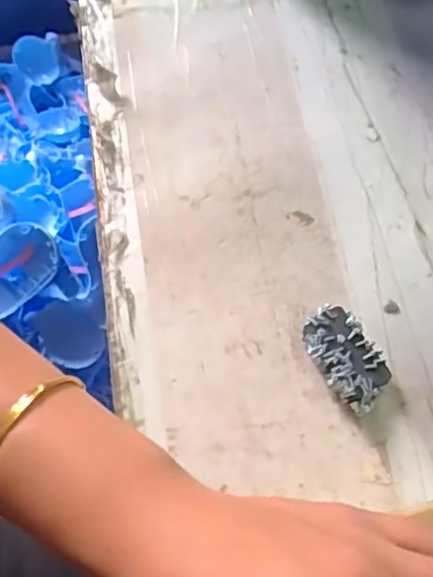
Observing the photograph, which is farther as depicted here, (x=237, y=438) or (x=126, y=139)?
(x=126, y=139)

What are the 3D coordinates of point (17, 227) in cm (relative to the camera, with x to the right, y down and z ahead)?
(-18.7, -5.7, 60.1)

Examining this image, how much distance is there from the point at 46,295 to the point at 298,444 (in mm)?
384

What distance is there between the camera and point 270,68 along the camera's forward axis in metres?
0.451

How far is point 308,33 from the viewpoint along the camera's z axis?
46.2cm

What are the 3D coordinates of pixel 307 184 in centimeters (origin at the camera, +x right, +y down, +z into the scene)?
(5.9, -6.7, 40.2)

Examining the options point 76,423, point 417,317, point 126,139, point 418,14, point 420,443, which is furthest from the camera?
point 418,14

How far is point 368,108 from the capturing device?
1.411 ft

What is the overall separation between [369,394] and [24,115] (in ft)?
2.752

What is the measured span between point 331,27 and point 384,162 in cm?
12.7

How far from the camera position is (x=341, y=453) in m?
0.325

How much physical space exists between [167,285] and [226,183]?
0.080m

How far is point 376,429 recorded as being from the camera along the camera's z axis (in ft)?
1.081

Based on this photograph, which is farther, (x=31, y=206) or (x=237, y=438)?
(x=31, y=206)

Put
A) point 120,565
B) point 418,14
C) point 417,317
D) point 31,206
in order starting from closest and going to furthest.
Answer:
point 120,565, point 417,317, point 418,14, point 31,206

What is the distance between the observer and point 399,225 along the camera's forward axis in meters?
0.386

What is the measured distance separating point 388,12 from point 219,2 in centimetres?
12.9

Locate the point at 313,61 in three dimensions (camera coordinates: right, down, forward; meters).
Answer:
(0.070, -0.163, 0.450)

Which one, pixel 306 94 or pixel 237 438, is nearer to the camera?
pixel 237 438

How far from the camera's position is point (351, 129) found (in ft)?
1.386

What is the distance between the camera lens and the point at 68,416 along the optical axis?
0.241m

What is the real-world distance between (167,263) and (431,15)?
0.952 feet

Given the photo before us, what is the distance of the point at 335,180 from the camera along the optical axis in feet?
1.321
